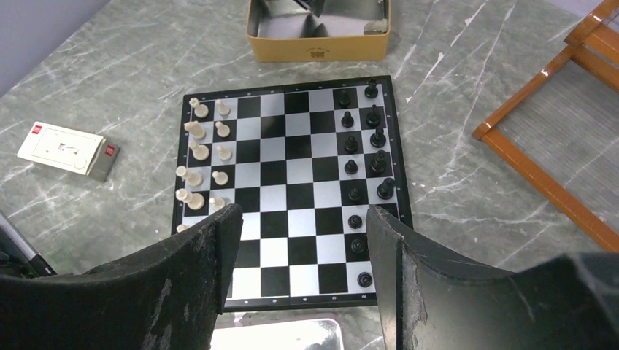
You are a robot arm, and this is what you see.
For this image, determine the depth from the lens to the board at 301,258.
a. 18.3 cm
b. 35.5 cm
b

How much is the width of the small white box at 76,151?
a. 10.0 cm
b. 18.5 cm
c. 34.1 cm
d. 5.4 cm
d

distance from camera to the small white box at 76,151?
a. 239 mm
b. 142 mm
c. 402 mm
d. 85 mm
c

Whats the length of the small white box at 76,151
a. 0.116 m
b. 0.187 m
a

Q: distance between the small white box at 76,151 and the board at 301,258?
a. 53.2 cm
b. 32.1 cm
b

